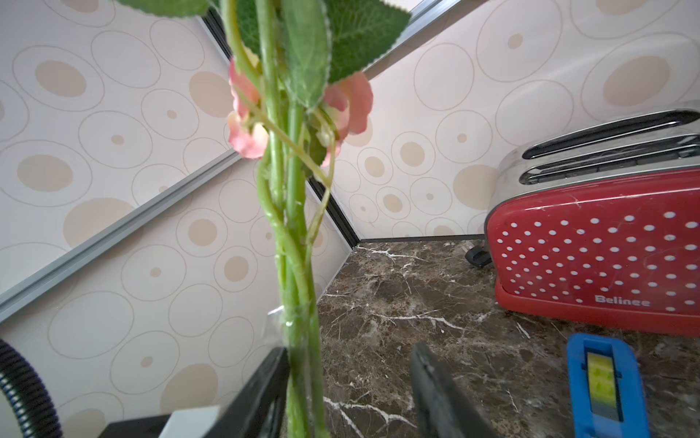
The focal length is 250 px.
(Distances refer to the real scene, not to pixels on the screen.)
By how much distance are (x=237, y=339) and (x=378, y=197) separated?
497mm

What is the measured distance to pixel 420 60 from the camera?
1.437 feet

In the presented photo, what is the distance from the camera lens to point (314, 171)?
79 millimetres

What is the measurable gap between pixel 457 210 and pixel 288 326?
575 mm

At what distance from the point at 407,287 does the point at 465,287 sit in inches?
4.93

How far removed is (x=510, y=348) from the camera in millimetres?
357

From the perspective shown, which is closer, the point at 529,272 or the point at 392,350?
the point at 529,272

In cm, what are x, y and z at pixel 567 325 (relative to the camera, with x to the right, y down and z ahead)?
(30.5, 14.0, 34.2)

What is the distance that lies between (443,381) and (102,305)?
603 mm

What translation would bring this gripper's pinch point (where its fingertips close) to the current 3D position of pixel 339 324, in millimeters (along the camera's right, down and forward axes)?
(-23, 184, 480)

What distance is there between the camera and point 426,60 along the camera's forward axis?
0.433 m

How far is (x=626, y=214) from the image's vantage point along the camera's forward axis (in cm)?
23.7

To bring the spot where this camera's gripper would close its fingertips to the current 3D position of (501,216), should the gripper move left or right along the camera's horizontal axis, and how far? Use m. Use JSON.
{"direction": "right", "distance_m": 0.195}

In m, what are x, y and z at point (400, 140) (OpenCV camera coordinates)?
(0.116, -0.164, 0.557)

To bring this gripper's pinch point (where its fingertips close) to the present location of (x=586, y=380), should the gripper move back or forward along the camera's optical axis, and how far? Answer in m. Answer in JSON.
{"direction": "forward", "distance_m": 0.163}

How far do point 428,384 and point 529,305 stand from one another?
1.245ft

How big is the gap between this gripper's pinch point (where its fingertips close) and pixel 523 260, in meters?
0.325

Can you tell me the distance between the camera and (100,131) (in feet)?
1.482

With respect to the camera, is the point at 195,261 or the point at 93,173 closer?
the point at 93,173

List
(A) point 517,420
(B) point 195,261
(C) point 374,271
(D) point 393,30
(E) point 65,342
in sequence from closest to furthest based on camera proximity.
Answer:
(D) point 393,30 < (A) point 517,420 < (E) point 65,342 < (B) point 195,261 < (C) point 374,271

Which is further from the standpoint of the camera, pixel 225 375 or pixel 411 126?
pixel 225 375

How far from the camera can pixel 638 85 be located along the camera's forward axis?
32.4 cm

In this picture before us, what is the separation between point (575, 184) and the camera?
0.262 metres

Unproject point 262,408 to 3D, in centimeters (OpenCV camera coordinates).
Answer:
(-2.4, 5.0, 6.8)

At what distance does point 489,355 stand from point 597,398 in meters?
0.129

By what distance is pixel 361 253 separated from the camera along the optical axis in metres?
0.757

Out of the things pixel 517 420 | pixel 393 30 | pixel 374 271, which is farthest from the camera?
pixel 374 271
